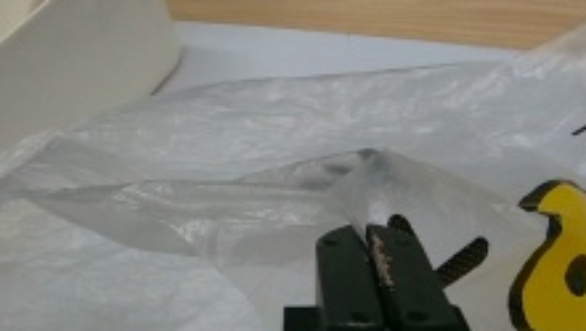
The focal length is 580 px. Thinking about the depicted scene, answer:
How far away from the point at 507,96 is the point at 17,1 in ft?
1.233

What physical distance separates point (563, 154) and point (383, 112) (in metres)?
0.090

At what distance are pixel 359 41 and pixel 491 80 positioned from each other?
0.320 feet

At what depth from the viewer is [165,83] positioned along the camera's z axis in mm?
383

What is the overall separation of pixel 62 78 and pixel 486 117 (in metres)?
0.218

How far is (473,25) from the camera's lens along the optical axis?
1.260 feet

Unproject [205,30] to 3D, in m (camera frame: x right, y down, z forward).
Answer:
(-0.061, -0.095, 0.420)

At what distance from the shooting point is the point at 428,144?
285 mm

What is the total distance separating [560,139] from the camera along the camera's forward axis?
0.270m

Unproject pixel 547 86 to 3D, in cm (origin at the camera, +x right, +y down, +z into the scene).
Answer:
(12.9, -4.0, 29.2)

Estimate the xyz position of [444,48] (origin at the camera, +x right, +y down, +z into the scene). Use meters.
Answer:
(0.089, -0.068, 0.343)

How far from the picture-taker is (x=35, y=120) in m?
0.298

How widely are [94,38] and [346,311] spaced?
280mm

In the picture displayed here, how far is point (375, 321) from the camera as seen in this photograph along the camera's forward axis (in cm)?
7.6

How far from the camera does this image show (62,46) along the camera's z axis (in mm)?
301

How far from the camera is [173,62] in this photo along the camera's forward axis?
1.261ft

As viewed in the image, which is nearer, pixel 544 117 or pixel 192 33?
pixel 544 117

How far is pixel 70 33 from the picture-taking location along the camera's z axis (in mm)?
303

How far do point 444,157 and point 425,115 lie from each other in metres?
0.030
